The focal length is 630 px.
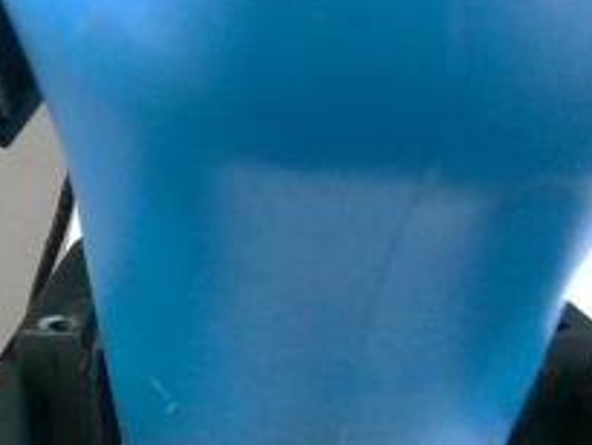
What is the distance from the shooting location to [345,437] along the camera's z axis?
0.064 m

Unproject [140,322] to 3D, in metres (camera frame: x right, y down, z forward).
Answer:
(-0.015, 0.010, 0.059)

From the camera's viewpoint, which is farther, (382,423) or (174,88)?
(382,423)

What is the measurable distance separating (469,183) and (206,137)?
0.72 inches

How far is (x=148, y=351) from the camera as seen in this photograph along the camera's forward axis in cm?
6.1

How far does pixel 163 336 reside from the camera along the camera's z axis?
59 mm

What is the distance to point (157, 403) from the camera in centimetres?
6.6

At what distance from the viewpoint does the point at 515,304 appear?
0.057 meters

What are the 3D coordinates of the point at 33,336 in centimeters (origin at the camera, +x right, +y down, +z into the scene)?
(-3.1, 1.3, 7.1)

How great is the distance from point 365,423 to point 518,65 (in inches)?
1.51

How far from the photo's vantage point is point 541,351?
67mm

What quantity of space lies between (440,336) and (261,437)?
0.022 meters

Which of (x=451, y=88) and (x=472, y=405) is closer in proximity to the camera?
(x=451, y=88)

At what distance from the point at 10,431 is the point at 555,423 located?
6.4cm

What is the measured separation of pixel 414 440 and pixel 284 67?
45 mm

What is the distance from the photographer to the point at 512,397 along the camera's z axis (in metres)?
0.070

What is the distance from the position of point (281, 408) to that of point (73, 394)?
27 mm

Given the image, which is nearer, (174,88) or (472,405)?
(174,88)

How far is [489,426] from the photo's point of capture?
0.071m

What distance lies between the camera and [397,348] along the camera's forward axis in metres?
0.057

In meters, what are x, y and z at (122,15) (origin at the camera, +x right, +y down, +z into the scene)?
(-0.011, -0.013, 0.038)
